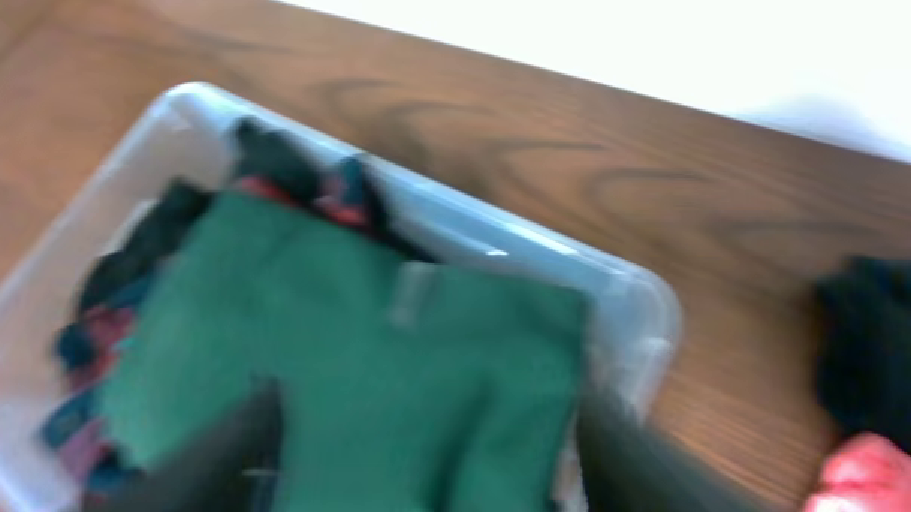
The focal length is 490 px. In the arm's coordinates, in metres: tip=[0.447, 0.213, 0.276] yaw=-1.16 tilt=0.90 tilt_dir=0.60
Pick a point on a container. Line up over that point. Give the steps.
Container: pixel (9, 389)
Where the gripper would land: (505, 453)
Offset right in the picture ~ -0.336 m
Offset up in the picture ~ 0.038 m
Picture right, in the arm's axes = (cos(yaw), sin(yaw)) = (cos(-1.16), sin(-1.16)) = (0.399, -0.917)
Picture up, in the arm's axes = (-sin(yaw), cos(yaw)) = (0.917, 0.399)
Move = offset right * picture right + offset up * picture up = -0.336 * (0.399, -0.917) + 0.038 * (0.917, 0.399) = (-0.099, 0.323) m
Goal = tip + move = (0.447, 0.213) + (-0.099, 0.323) = (0.348, 0.536) m
Distance to move = sqrt((-0.099)**2 + 0.323**2) = 0.338 m
Lined up to begin with (within 0.02 m)? 0.338 >= 0.02, so no
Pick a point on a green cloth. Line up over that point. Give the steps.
Green cloth: pixel (428, 391)
Where the gripper would land: (505, 453)
Offset right in the picture ~ -0.035 m
Offset up in the picture ~ 0.028 m
Picture right, in the arm's axes = (cos(yaw), sin(yaw)) = (cos(-1.16), sin(-1.16)) = (0.399, -0.917)
Picture up, in the arm's axes = (-sin(yaw), cos(yaw)) = (0.917, 0.399)
Move = offset right * picture right + offset up * picture up = -0.035 * (0.399, -0.917) + 0.028 * (0.917, 0.399) = (0.012, 0.043) m
Goal = tip + move = (0.447, 0.213) + (0.012, 0.043) = (0.459, 0.256) m
Distance to move = sqrt(0.012**2 + 0.043**2) = 0.045 m
Lined up to begin with (within 0.02 m)? 0.045 >= 0.02, so no
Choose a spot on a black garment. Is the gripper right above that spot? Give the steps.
Black garment: pixel (863, 378)
Where the gripper would land: (505, 453)
Offset right in the picture ~ 0.216 m
Offset up in the picture ~ 0.047 m
Picture right, in the arm's axes = (cos(yaw), sin(yaw)) = (cos(-1.16), sin(-1.16)) = (0.399, -0.917)
Picture up, in the arm's axes = (-sin(yaw), cos(yaw)) = (0.917, 0.399)
Move = offset right * picture right + offset up * picture up = 0.216 * (0.399, -0.917) + 0.047 * (0.917, 0.399) = (0.129, -0.179) m
Goal = tip + move = (0.447, 0.213) + (0.129, -0.179) = (0.576, 0.034) m
Distance to move = sqrt(0.129**2 + (-0.179)**2) = 0.221 m
Lined up (within 0.02 m)? 0.221 >= 0.02, so no
